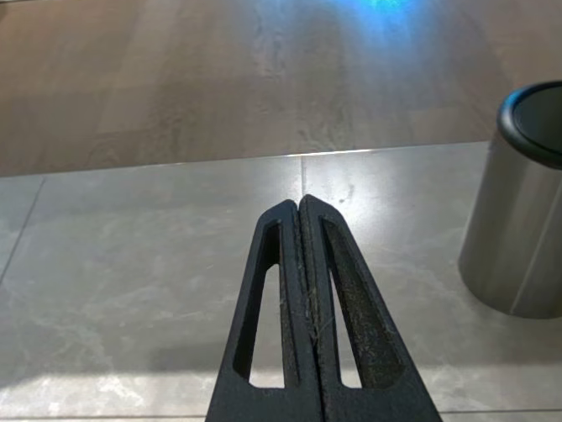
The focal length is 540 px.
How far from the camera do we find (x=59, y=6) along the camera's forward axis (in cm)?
182.4

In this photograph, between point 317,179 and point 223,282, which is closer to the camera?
point 223,282

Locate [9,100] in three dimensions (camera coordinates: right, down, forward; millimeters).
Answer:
(-735, -299, 1450)

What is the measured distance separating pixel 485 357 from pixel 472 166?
17.13 inches

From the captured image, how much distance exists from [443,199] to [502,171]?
307 millimetres

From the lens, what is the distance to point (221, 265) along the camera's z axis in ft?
3.239

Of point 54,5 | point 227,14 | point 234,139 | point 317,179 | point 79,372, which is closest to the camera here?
point 79,372

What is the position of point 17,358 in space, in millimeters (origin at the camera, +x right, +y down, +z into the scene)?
(-448, 250, 888)

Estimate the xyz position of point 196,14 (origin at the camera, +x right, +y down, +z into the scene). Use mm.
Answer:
(-259, -602, 1687)

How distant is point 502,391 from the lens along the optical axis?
0.776 meters

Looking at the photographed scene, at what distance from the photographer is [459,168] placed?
111.0 cm

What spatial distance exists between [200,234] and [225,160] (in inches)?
8.66

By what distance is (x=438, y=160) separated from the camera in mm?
1132

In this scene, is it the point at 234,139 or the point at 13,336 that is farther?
the point at 234,139

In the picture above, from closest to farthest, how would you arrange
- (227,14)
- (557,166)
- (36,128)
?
1. (557,166)
2. (36,128)
3. (227,14)

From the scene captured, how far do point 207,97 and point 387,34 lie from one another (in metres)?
0.526

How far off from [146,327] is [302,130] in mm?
578

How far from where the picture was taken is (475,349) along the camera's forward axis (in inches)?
32.53

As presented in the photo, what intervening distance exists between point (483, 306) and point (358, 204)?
0.304 metres

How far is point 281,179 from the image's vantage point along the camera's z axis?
3.708ft

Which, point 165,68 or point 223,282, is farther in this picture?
point 165,68

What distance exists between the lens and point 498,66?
1.343m

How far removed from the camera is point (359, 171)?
1.131 metres
